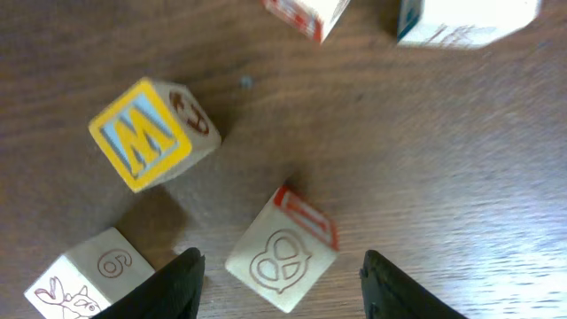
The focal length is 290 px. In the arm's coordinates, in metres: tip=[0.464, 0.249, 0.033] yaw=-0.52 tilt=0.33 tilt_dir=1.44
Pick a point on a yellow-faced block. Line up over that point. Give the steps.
Yellow-faced block: pixel (154, 132)
Where the gripper would land: (282, 255)
Offset right in the picture ≈ -0.046 m
Offset up in the picture ≈ 0.043 m
Picture right, in the arm's axes = (cos(yaw), sin(yaw)) = (cos(-0.52), sin(-0.52)) = (0.868, -0.497)
Picture up, in the arm's axes = (-sin(yaw), cos(yaw)) = (0.497, 0.868)
Move = offset right × picture right + offset up × picture up = -0.046 × (0.868, -0.497) + 0.043 × (0.497, 0.868) = (-0.019, 0.060) m
New position = tip + move = (0.464, 0.249) + (-0.019, 0.060) = (0.445, 0.309) m
Distance to move = √((-0.019)² + 0.060²) = 0.063 m
Already lined up (within 0.02 m)? 0.063 ≥ 0.02, so no
